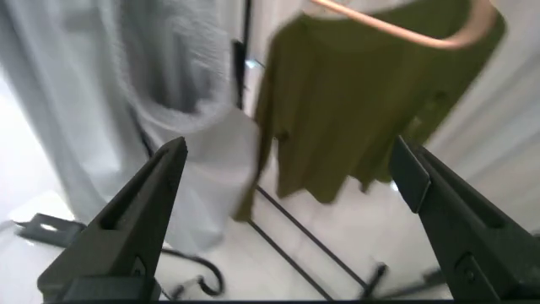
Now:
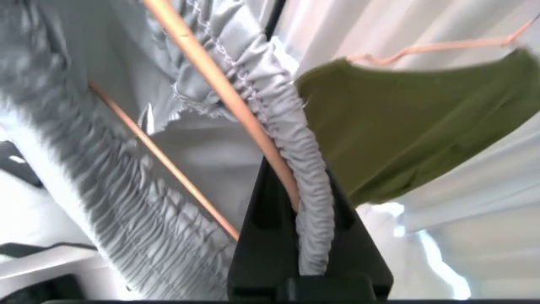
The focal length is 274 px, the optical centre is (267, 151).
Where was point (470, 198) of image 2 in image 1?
[503, 145]
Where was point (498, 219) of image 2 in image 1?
out of view
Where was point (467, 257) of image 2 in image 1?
[527, 206]
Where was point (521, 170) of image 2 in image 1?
out of view
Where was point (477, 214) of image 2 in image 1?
[518, 158]
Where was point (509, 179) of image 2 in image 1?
[533, 111]
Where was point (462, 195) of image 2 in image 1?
[494, 144]
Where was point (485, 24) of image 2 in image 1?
out of view
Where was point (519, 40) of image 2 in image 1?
out of view
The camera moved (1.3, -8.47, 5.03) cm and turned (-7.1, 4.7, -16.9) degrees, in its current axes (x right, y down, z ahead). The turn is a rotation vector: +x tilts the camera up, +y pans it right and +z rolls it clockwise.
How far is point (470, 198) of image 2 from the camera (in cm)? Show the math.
In image 1: (503, 145)
Lens distortion: too large to triangulate
Depth ≈ 102.6 cm
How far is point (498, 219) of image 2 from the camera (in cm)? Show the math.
In image 1: out of view, so can't triangulate
Depth ≈ 96.8 cm
